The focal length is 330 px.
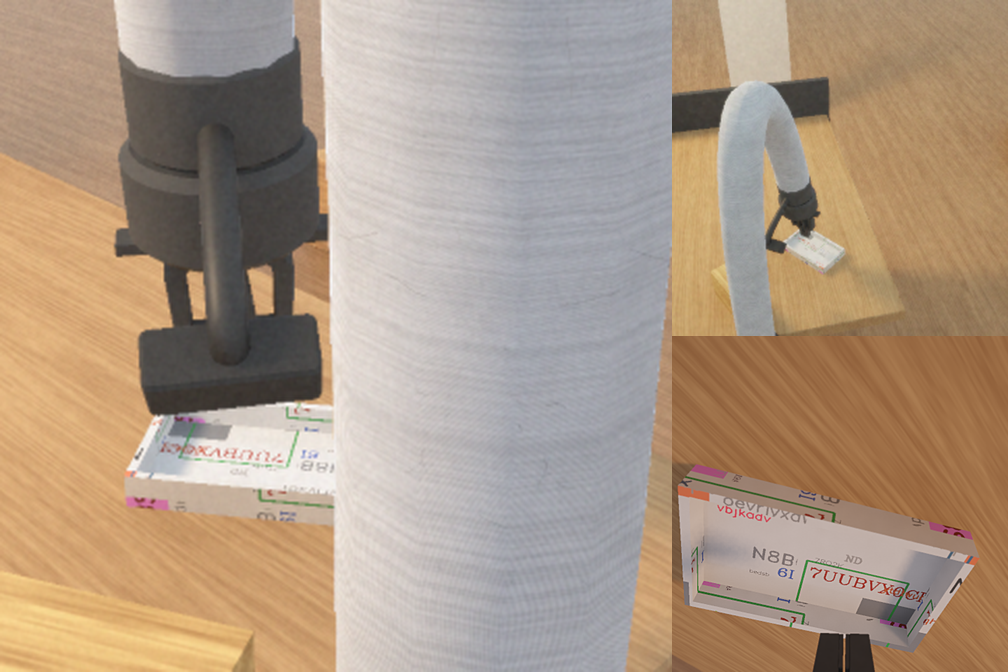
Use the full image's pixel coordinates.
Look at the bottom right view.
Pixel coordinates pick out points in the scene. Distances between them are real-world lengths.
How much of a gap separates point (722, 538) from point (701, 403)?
0.216 feet

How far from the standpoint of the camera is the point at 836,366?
4.53 inches

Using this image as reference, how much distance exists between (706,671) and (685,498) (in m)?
0.17

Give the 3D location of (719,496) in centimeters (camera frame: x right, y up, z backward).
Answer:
(-4.7, 0.3, -13.1)

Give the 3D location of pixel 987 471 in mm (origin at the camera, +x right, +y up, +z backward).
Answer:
(59, 13, -134)

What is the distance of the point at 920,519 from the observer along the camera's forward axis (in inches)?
5.92

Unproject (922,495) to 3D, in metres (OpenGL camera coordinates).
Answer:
(0.036, 0.004, -0.143)

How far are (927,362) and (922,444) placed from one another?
3.0 cm

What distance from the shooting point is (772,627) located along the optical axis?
20.9cm

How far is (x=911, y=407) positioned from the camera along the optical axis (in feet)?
0.40

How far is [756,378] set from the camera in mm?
120

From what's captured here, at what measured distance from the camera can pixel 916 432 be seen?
0.416 feet

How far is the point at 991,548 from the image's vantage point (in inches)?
6.19

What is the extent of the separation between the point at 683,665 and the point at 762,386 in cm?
206.9

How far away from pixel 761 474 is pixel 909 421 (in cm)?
6.6

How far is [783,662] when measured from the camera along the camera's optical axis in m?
0.23

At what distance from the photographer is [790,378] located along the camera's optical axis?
0.12 meters
